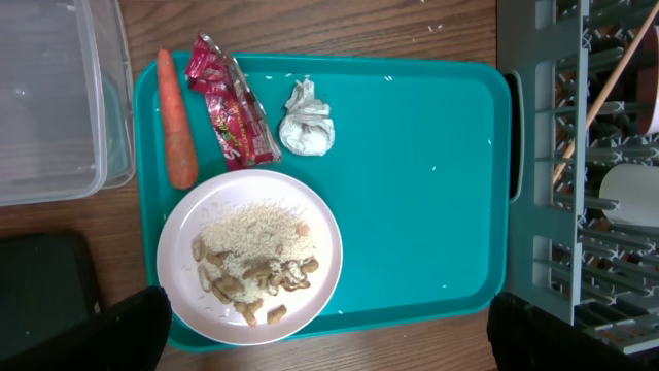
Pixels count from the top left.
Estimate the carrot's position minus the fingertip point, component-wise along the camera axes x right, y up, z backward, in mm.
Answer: -139, 72, -214
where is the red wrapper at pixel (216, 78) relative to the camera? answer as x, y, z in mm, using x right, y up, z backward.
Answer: -102, 96, -299
